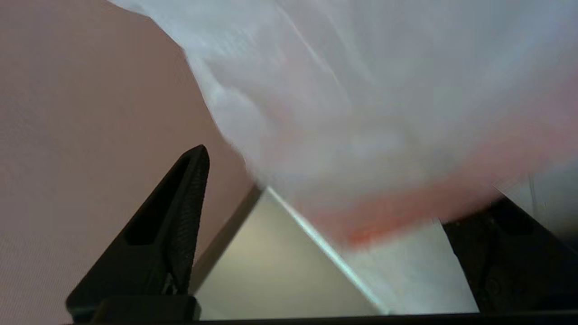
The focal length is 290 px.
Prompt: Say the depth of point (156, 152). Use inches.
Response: 14.2 in

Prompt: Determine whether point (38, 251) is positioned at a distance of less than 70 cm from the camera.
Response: yep

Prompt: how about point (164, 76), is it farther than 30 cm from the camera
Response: yep

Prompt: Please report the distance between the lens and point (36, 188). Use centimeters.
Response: 27.5 cm

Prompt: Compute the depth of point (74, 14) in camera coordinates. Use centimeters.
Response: 30.0 cm

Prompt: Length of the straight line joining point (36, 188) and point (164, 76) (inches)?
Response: 7.2 in

